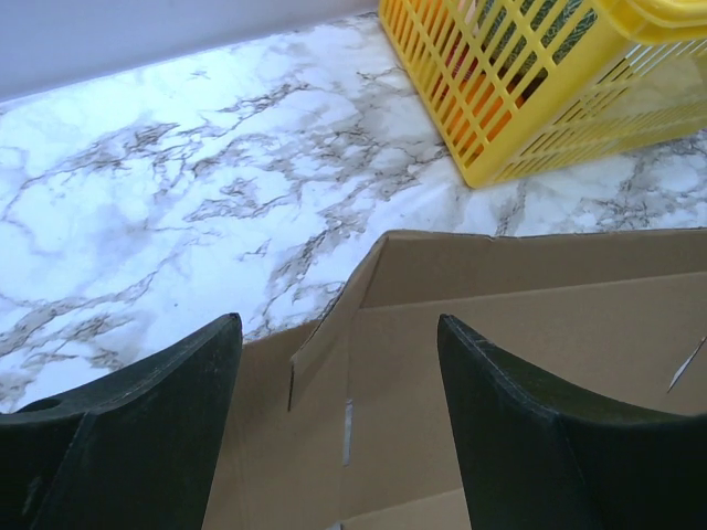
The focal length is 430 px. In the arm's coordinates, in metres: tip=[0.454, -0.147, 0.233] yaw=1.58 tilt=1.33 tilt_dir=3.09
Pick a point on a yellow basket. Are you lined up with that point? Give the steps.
Yellow basket: pixel (531, 87)
Where the gripper would land if lowered vertically: (285, 408)
Offset right in the picture: about 0.164 m
Offset up in the picture: about 0.226 m
Picture right, in the arm's axes = (cos(yaw), sin(yaw)) = (cos(1.58), sin(1.58)) = (-0.009, 1.000)
Picture up, in the arm's axes = (-sin(yaw), cos(yaw)) = (-1.000, -0.009)
Move = offset right * picture right + offset up * picture up = 0.164 * (-0.009, 1.000) + 0.226 * (-1.000, -0.009) = (-0.227, 0.162) m
Target = tip + move = (0.454, -0.147) + (-0.227, 0.162) = (0.227, 0.015) m
Distance to move = sqrt((-0.227)^2 + 0.162^2) = 0.279 m
Lined up (within 0.02 m)? 0.279 >= 0.02, so no
